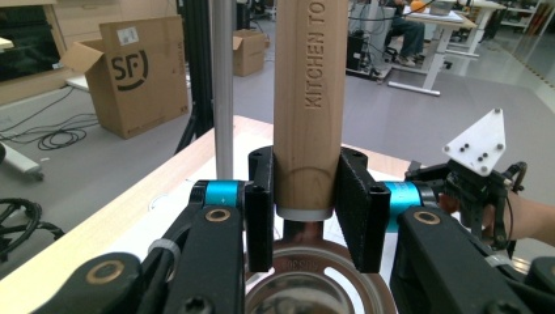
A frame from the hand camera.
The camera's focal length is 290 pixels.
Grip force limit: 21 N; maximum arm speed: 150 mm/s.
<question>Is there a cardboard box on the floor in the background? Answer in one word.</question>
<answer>Yes</answer>
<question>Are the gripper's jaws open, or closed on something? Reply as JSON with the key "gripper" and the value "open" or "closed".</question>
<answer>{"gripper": "closed"}</answer>
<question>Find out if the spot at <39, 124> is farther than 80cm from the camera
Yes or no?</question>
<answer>Yes</answer>
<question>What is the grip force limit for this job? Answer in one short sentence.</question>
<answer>The grip force limit is 21 N.</answer>
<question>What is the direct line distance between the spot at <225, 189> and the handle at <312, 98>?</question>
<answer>3.8cm</answer>
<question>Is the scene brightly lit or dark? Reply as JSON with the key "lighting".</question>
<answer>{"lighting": "bright"}</answer>
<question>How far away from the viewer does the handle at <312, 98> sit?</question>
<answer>8.9cm</answer>
